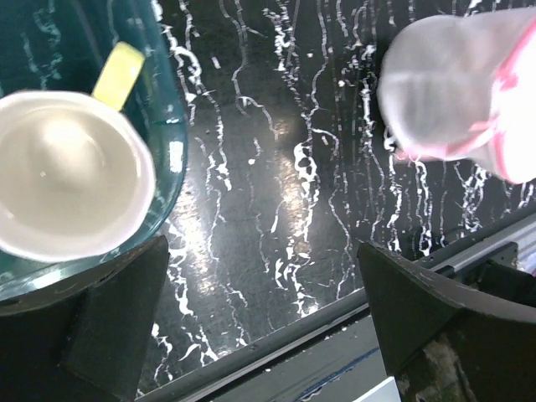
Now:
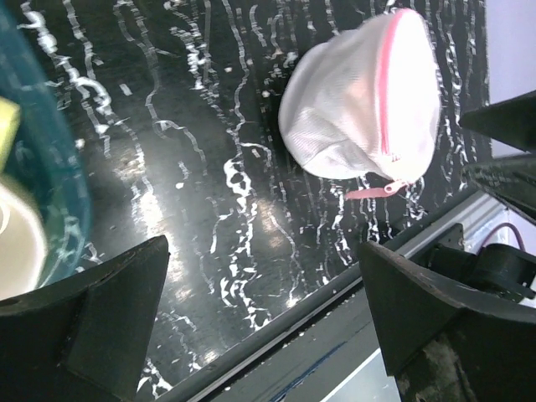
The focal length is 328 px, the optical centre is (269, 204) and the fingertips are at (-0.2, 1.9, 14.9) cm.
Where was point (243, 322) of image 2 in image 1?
[291, 306]
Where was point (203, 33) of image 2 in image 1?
[291, 17]
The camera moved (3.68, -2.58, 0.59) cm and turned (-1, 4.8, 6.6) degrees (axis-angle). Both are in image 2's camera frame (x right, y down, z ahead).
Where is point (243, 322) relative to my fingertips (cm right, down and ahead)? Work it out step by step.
In image 1: (291, 306)
Lens distortion: small
With the camera's turn undone = (291, 306) rotated by (1, -4.8, -6.6) degrees = (275, 298)
Shift in x = 275 − 243 = 32 px
Pixels from centre = 275 − 269 = 6 px
Depth = (focal length × move right − pixels from centre × move ahead) ÷ shift = (328 × 3.68 − 6 × 0.59) ÷ 32 = (1207.04 − 3.54) ÷ 32 = 1203.5 ÷ 32 = 37.6 cm
Right of the camera = (x − centre x) × depth ÷ focal length = (243 − 269) × 37.6 ÷ 328 = -3.0 cm
Down from the camera = (y − centre y) × depth ÷ focal length = (322 − 204) × 37.6 ÷ 328 = 13.5 cm
From the fingertips = (right, down, depth) − fingertips = (-3.0, 13.5, 37.6) − (-0.2, 1.9, 14.9) = (-2.8, 11.6, 22.7) cm
Between the fingers? no
